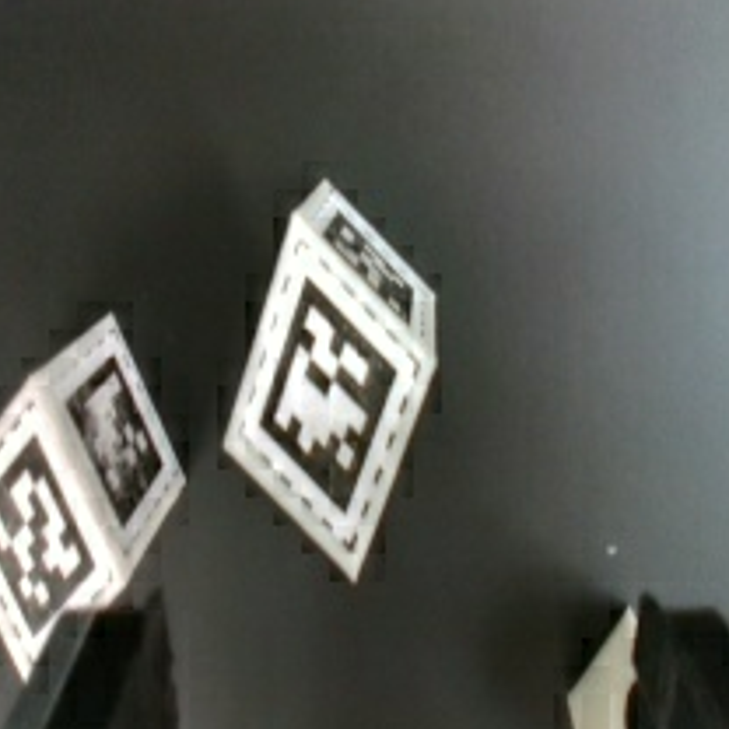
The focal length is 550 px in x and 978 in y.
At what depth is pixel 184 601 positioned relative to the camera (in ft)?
0.49

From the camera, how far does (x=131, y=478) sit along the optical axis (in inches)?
5.05

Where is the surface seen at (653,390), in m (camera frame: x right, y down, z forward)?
(0.066, 0.003, 0.127)

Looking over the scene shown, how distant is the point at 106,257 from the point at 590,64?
0.12 m

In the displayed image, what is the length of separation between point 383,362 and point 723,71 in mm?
79

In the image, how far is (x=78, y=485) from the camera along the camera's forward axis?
0.375 feet

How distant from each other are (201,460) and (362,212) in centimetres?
5.6

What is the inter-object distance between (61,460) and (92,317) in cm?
3.2

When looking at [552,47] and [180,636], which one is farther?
[180,636]

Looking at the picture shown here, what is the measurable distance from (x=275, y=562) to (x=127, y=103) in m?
0.07

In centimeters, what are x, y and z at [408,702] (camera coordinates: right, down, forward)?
(1.2, 5.0, 14.8)

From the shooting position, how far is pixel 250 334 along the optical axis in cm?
13.6

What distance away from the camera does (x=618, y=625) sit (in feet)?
0.45

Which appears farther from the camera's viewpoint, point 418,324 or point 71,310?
point 71,310

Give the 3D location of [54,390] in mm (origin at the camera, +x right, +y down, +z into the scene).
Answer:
(-64, 3, 115)

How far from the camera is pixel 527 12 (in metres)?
0.12

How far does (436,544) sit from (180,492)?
2.63 inches

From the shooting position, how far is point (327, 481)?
0.353 feet

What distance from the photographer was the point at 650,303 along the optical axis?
0.12 m

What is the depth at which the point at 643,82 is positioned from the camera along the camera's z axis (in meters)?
0.12

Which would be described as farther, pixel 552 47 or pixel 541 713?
pixel 541 713
